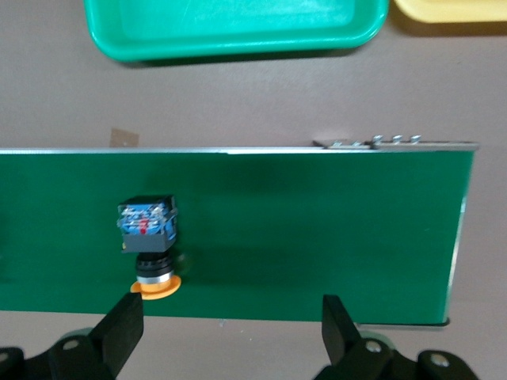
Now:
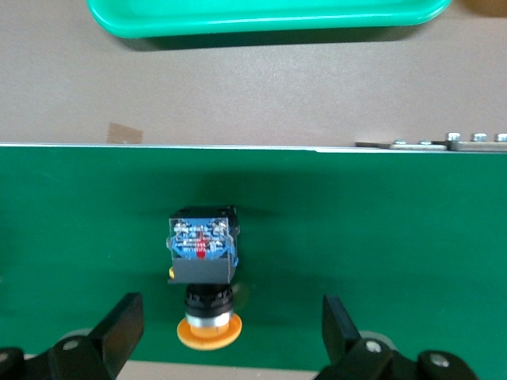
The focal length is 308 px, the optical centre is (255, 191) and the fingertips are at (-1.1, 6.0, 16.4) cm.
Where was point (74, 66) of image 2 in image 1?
[80, 82]
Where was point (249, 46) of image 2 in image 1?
[224, 63]
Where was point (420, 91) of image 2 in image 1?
[363, 98]
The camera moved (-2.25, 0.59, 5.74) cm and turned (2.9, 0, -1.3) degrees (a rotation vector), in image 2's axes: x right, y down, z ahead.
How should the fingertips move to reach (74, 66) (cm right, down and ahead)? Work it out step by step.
In image 1: (80, 82)
Lens distortion: small
Without the rotation = (80, 82) rotated by (-2.9, 0, 1.3) degrees = (85, 95)
Disparity in y = 95 - 66 = 29 px
Pixels from centre = 95 - 191 = -96 px
Depth = (focal length · move down - pixels from centre · move ahead) / disparity = (308 · 0.59 - (-96) · 5.74) / 29 = (181.72 - (-551.04)) / 29 = 732.76 / 29 = 25.3 cm
Right of the camera ≈ -15.1 cm
Down from the camera ≈ -10.5 cm
Offset = (right, down, depth) - fingertips = (-15.1, -10.5, 25.3) - (-1.1, 6.0, 16.4) = (-14.0, -16.5, 8.9) cm
If I closed now, would that point be between the fingertips? no
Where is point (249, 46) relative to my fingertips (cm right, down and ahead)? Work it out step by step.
In image 1: (224, 63)
Lens distortion: small
Without the rotation = (224, 63) rotated by (-2.9, 0, 1.3) degrees = (227, 80)
Disparity in y = 80 - 46 = 34 px
Pixels from centre = 80 - 191 = -111 px
Depth = (focal length · move down - pixels from centre · move ahead) / disparity = (308 · 0.59 - (-111) · 5.74) / 34 = (181.72 - (-637.14)) / 34 = 818.86 / 34 = 24.1 cm
Right of the camera ≈ -0.5 cm
Down from the camera ≈ -11.5 cm
Offset = (right, down, depth) - fingertips = (-0.5, -11.5, 24.1) - (-1.1, 6.0, 16.4) = (0.6, -17.5, 7.7) cm
If I closed now, would that point be between the fingertips? no
